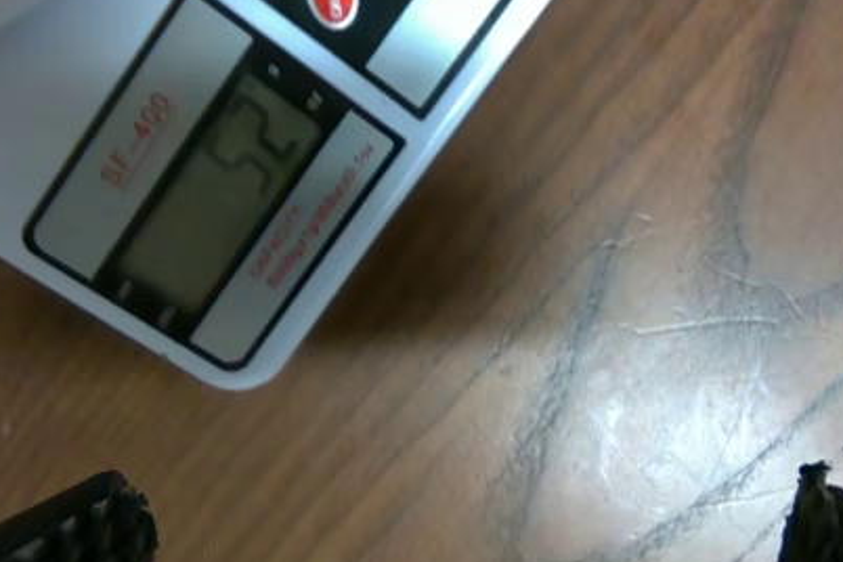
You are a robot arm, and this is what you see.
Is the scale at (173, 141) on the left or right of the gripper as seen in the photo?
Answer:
left
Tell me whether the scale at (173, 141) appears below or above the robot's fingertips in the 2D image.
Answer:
above
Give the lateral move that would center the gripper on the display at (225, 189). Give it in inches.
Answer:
left 2.1 in
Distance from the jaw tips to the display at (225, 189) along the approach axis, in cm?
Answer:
7.3 cm
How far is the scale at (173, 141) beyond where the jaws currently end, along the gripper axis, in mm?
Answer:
74 mm
